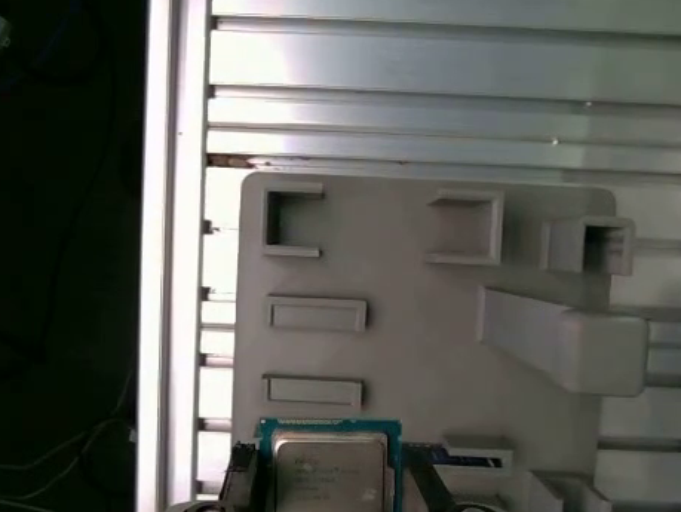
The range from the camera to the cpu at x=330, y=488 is 14.4 cm.
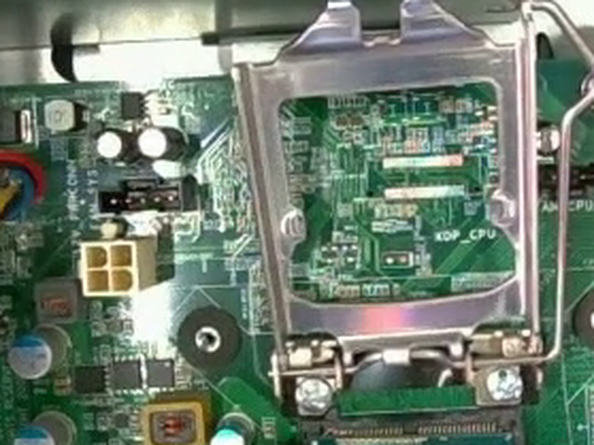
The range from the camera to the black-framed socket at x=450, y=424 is 15.8 cm.
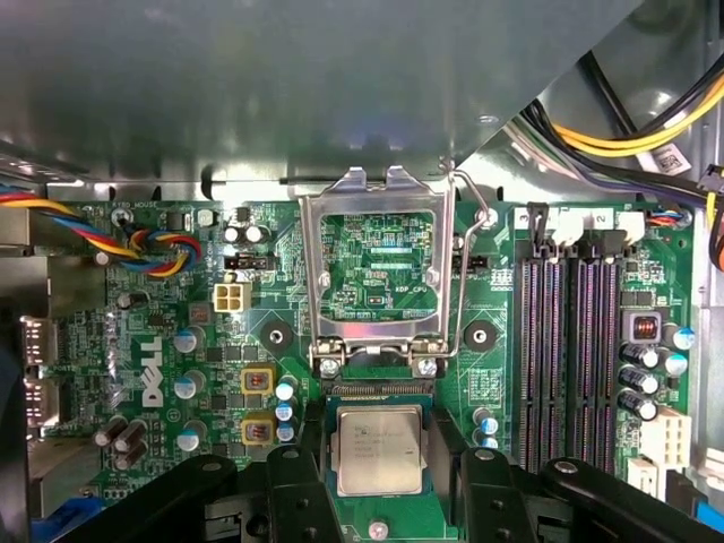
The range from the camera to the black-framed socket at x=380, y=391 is 16.1 cm.
